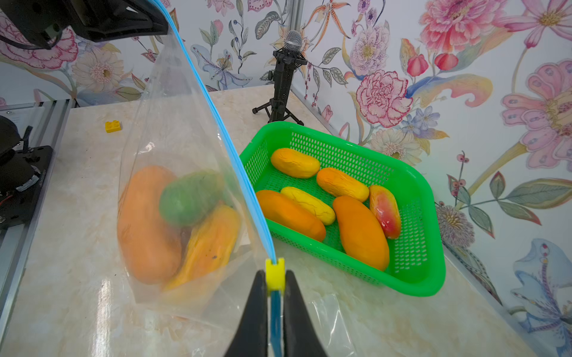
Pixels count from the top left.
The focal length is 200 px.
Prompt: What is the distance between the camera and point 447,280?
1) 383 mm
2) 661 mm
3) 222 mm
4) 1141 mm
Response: 1

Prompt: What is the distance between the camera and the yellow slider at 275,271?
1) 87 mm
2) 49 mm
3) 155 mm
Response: 1

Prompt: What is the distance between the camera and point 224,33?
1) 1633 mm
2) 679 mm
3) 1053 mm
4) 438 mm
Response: 2

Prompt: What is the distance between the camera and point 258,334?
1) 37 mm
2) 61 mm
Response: 2

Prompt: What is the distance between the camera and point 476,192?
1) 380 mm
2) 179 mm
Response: 1

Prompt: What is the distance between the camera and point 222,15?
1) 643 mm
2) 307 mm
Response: 1

